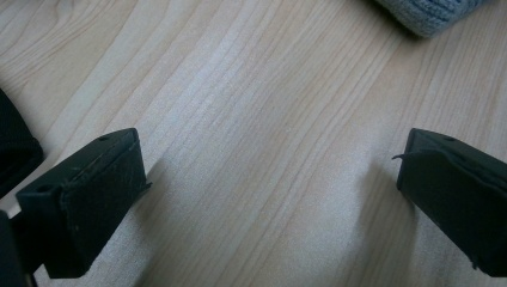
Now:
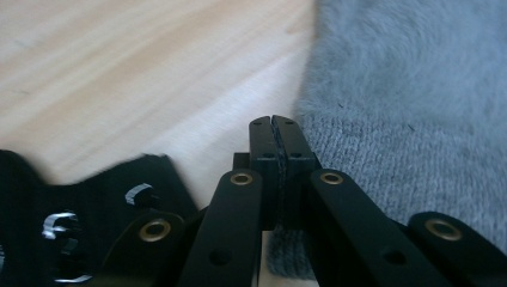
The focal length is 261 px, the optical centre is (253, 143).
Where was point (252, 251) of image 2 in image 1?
on the gripper
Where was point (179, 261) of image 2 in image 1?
on the gripper
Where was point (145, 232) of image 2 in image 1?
on the gripper
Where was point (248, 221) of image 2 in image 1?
on the gripper
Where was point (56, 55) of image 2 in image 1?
out of view
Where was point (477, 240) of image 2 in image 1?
on the gripper
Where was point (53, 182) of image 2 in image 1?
out of view
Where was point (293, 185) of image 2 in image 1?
out of view
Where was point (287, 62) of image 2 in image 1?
out of view
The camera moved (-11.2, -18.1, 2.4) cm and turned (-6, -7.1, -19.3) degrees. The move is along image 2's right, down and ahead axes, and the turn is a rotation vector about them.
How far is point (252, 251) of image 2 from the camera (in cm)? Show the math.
Match in image 1: it moves with the camera, so can't triangulate
Depth by eye ~ 5.1 cm
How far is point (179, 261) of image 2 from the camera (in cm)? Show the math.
Match in image 1: it moves with the camera, so can't triangulate
Depth by eye ~ 5.6 cm
